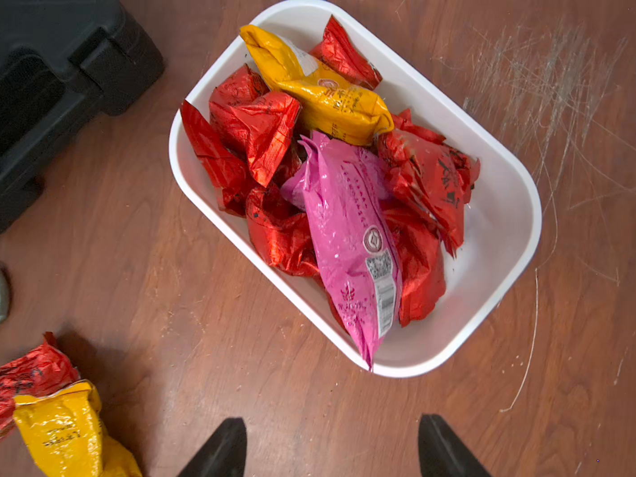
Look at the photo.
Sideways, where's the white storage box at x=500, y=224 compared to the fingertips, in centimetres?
Right 12.4 cm.
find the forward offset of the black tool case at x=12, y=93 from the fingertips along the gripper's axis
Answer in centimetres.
20.1 cm.
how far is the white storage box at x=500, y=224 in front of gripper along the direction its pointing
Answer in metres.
0.156 m.
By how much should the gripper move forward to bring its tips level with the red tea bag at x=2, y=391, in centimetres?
11.7 cm.
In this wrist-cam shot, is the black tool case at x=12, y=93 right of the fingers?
No.
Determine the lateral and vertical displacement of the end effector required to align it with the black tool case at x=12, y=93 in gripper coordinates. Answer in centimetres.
Left 25.5 cm, up 9.5 cm.
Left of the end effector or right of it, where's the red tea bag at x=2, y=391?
Left.
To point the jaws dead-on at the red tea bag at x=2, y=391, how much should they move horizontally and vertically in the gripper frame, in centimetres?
Left 28.2 cm, down 11.6 cm.
